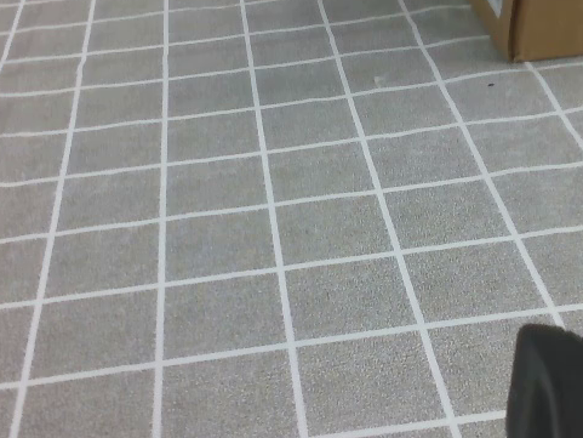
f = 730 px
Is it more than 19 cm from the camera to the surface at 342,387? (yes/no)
Yes.
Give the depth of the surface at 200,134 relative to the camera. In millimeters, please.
~373 mm.
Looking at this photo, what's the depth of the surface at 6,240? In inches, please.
~12.8 in.
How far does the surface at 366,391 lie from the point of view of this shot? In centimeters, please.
~25.2 cm.
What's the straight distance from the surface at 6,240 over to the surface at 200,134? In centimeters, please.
~10.7 cm.
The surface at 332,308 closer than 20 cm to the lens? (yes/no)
No.
